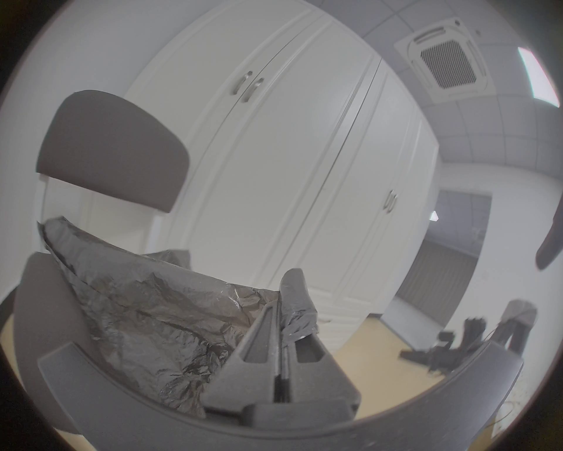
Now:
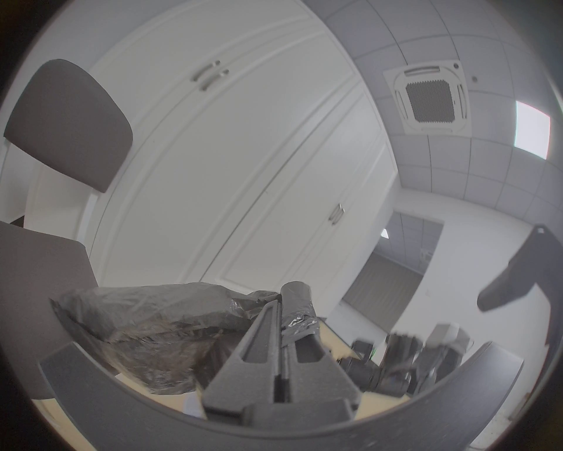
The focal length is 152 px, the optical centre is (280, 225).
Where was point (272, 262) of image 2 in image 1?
[335, 258]
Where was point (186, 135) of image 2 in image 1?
[240, 146]
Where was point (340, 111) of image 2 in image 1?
[373, 97]
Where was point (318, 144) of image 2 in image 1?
[362, 134]
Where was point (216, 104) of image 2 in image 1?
[260, 112]
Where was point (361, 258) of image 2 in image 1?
[414, 246]
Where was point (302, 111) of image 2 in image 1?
[340, 104]
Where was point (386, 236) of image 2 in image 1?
[436, 219]
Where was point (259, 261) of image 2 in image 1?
[323, 258]
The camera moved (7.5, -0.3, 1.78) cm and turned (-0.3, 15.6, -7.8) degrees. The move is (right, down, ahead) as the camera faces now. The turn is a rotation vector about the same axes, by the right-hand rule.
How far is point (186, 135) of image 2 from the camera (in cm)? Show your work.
In image 1: (240, 146)
Lens distortion: too large to triangulate
Depth ~ 35.8 cm
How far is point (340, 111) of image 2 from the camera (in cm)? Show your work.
In image 1: (373, 97)
Lens distortion: too large to triangulate
Depth ~ 58.0 cm
